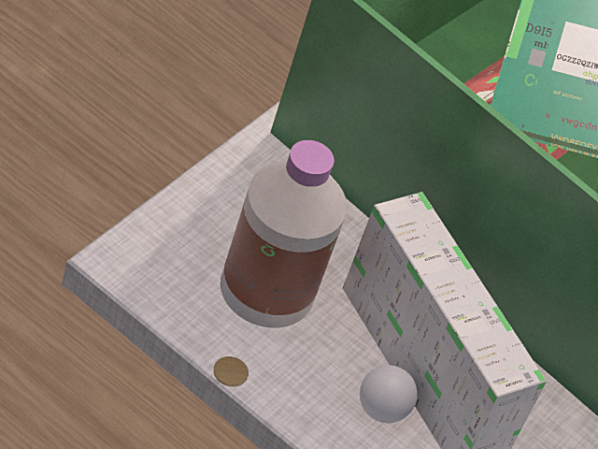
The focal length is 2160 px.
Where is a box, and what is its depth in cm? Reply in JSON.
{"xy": [441, 327], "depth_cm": 144.9}
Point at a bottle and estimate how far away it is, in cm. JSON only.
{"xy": [284, 238], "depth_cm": 145.0}
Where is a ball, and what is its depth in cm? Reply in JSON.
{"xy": [388, 394], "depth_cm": 146.5}
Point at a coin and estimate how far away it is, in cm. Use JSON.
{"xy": [231, 371], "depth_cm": 149.0}
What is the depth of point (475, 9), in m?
1.78
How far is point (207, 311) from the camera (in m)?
1.52
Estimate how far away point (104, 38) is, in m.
2.88
